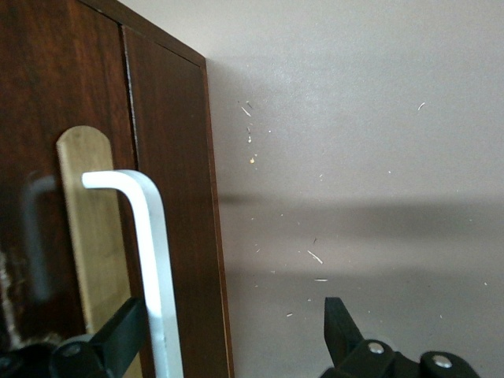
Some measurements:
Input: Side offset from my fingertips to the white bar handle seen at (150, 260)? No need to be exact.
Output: The arm's lateral step to align the jaws with the white bar handle seen at (150, 260) is 3 cm to the left.
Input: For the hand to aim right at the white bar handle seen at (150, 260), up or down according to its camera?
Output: In this camera frame, the fingers aim at the white bar handle seen at (150, 260) once they move up.
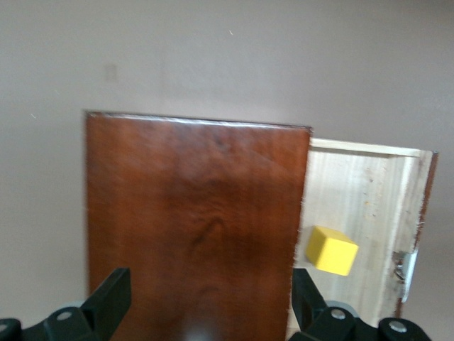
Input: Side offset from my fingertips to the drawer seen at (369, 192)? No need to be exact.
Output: The arm's lateral step to align the jaws with the drawer seen at (369, 192) is 23 cm to the right.
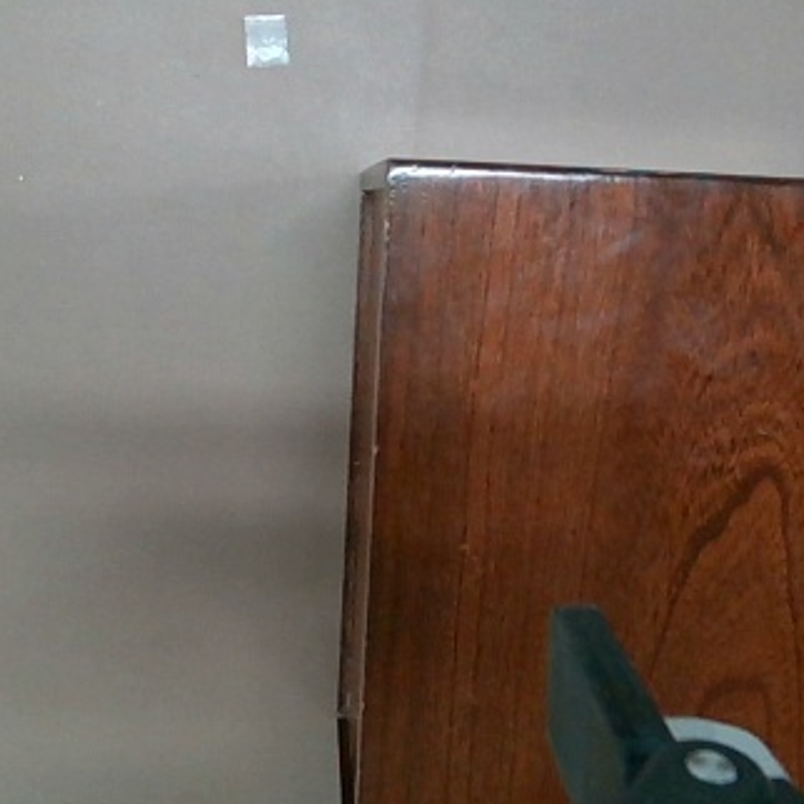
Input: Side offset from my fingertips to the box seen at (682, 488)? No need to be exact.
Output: The arm's lateral step to align the jaws with the box seen at (682, 488) is 15 cm to the right.
